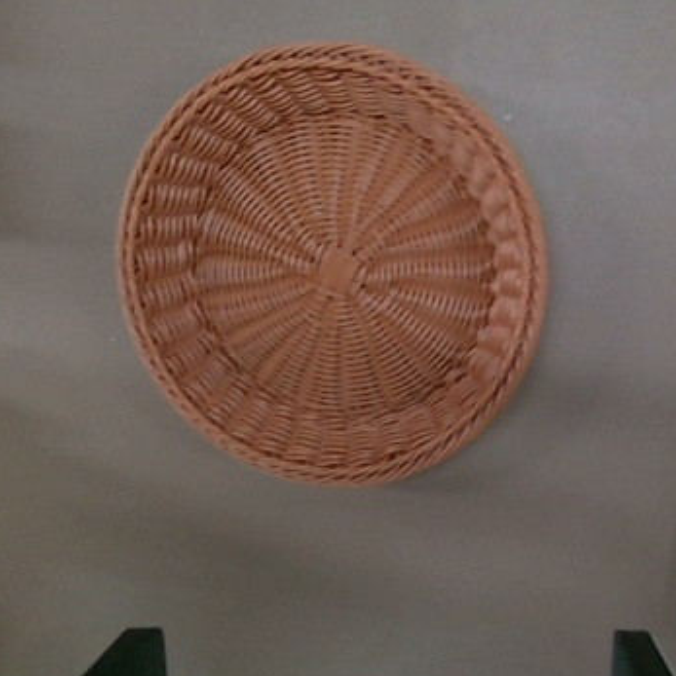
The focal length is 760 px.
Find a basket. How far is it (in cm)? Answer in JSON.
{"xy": [332, 246], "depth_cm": 53.2}
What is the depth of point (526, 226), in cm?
47.8
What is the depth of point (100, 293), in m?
0.577
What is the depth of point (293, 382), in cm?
56.4
